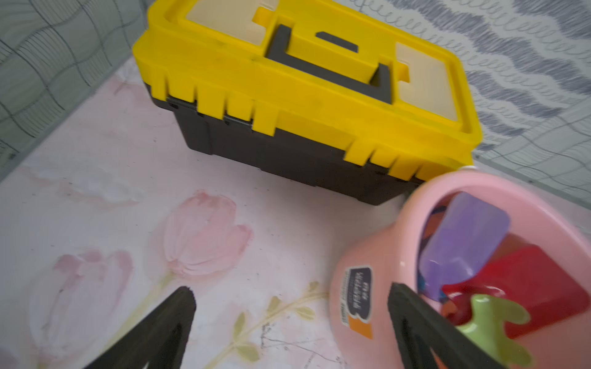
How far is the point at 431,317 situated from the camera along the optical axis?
0.071 metres

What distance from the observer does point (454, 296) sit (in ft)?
0.728

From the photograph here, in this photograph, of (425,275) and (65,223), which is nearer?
(425,275)

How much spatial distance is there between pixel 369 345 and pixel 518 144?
1.867 feet

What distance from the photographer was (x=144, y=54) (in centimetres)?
17.7

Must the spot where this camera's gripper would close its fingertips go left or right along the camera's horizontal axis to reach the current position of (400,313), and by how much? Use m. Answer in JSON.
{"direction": "right", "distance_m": 0.046}

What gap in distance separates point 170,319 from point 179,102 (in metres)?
0.178

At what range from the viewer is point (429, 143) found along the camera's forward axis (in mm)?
202

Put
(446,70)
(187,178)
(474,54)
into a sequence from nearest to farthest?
(446,70)
(187,178)
(474,54)

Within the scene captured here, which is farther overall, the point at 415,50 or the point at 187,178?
the point at 187,178

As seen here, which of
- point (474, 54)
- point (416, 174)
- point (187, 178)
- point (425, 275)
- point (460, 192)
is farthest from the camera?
point (474, 54)

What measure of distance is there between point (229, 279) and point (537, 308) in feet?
1.032

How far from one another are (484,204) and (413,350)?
17.4 cm

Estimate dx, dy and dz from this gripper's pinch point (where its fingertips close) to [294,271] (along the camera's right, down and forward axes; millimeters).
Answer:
(4, 68, 189)

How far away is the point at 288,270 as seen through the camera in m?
0.283

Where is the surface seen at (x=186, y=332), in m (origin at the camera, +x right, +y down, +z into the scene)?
(-0.045, 0.062, 0.089)

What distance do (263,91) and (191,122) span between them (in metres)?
0.116

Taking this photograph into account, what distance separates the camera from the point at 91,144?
11.49 inches

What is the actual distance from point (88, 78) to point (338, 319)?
0.532 meters

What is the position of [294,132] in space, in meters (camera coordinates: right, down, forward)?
(0.003, -0.045, 0.211)

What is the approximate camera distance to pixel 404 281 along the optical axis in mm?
122

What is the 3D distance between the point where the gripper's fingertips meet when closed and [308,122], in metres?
0.147

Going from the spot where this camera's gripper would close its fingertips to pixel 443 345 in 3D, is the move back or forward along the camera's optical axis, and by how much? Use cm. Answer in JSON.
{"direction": "back", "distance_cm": 3.1}

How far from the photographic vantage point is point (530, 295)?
19.5 centimetres

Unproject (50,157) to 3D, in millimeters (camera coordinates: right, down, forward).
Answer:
(-320, -28, 273)

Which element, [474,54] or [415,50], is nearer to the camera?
[415,50]

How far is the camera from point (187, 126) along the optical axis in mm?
264
